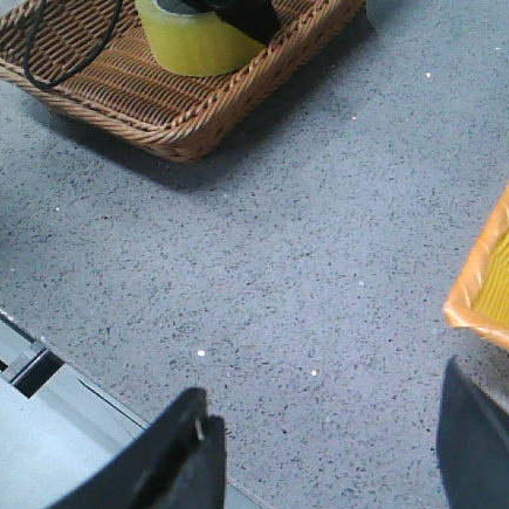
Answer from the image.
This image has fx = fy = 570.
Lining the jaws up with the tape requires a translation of 0.108 metres left and 0.076 metres up.
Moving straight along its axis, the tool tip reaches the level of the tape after 0.420 metres.
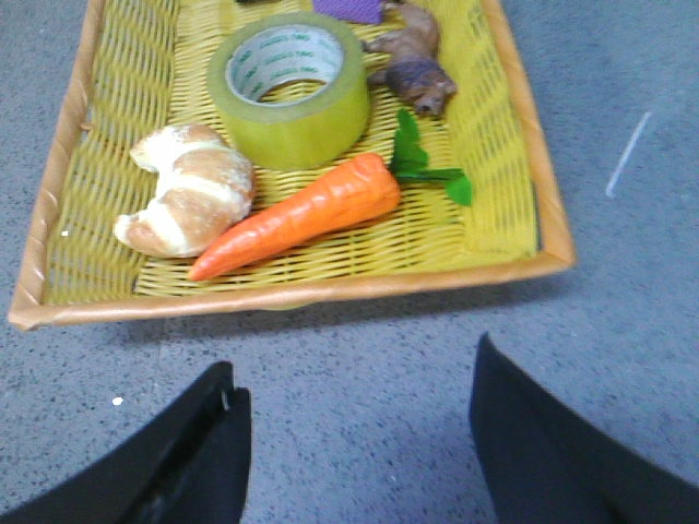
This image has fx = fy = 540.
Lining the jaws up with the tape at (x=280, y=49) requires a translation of 0.055 metres left and 0.069 metres up.
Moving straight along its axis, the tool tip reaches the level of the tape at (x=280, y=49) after 0.338 metres.
